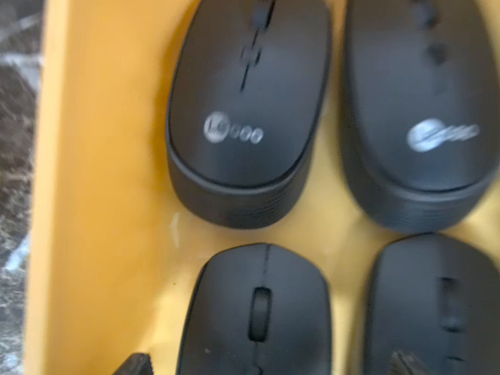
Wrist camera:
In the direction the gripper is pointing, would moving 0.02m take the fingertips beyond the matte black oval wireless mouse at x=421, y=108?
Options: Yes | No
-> No
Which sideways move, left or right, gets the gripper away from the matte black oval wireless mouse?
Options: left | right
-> left
